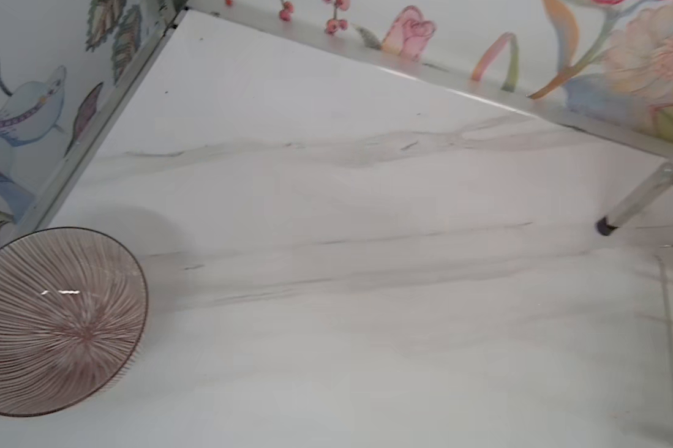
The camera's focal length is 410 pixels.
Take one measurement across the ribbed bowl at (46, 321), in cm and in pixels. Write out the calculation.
Real span ≈ 10.7 cm
Opposite edges: (6, 245), (83, 399)
Apparent span = sqrt((83 - 6)^2 + (399 - 245)^2) = 172 px
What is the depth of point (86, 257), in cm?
28.8
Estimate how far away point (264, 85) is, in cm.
41.6
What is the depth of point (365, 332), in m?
0.33
